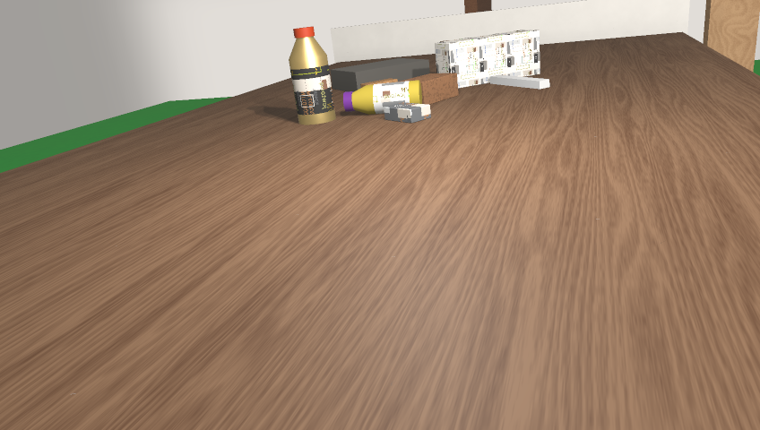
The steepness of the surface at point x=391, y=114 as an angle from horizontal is 90°.
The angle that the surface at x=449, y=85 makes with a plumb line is 0°.
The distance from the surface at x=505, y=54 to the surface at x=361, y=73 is 273 millimetres.
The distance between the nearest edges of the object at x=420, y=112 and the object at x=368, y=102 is 8 millimetres.
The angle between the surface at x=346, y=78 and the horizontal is 90°.
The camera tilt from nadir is 70°.
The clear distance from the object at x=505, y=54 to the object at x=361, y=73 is 98 millimetres.
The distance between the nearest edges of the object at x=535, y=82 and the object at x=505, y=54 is 6 millimetres.
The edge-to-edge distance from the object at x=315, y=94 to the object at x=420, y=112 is 91 millimetres.
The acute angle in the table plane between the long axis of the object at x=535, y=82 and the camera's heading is 23°.
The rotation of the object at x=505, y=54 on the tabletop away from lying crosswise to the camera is 20°.
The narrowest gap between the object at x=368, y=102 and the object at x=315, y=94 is 16 millimetres.
